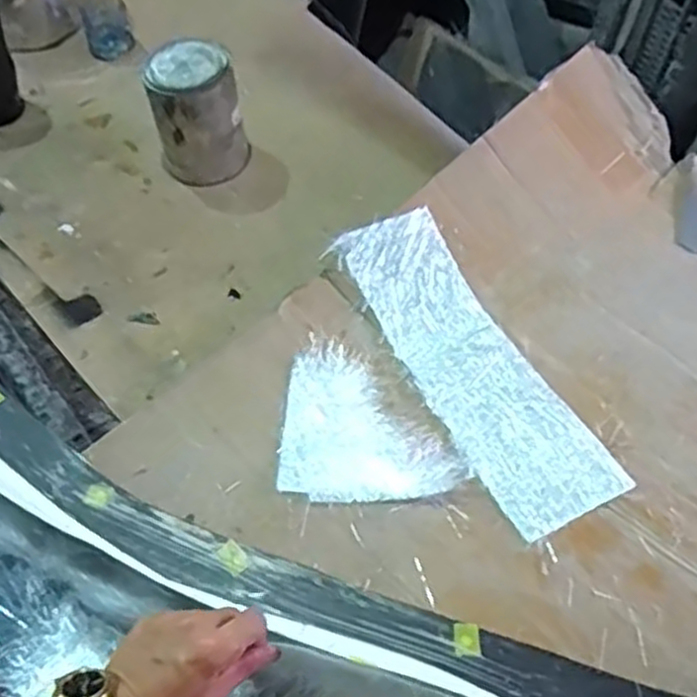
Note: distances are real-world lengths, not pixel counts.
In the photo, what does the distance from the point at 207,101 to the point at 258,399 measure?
1.192ft

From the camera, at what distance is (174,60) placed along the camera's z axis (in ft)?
3.090

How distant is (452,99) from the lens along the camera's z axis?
6.580 feet

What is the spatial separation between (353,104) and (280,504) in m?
0.602

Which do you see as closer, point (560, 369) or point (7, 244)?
point (560, 369)

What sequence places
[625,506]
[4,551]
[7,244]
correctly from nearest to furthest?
[4,551]
[625,506]
[7,244]

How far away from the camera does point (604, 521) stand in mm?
705

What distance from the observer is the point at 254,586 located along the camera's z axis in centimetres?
61.0

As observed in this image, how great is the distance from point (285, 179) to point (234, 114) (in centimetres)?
10.1

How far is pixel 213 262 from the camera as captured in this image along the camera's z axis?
0.922 metres

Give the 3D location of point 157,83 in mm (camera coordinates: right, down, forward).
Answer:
(-214, -290, 922)

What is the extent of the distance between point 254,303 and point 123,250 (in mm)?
179

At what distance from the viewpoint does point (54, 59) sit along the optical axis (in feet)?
3.851

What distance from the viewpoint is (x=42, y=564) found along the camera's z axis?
2.035ft

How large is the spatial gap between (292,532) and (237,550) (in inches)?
3.19

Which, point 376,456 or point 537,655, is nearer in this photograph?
point 537,655

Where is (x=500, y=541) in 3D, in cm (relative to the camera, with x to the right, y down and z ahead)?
(13.6, 17.4, 69.4)

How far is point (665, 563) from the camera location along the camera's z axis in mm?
675

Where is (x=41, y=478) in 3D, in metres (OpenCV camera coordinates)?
(-0.266, 0.113, 0.669)

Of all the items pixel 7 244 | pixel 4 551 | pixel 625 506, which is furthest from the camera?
pixel 7 244

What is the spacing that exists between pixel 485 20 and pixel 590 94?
1.059 m

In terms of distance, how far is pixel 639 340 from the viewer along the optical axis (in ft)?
2.767

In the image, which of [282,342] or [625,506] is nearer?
[625,506]
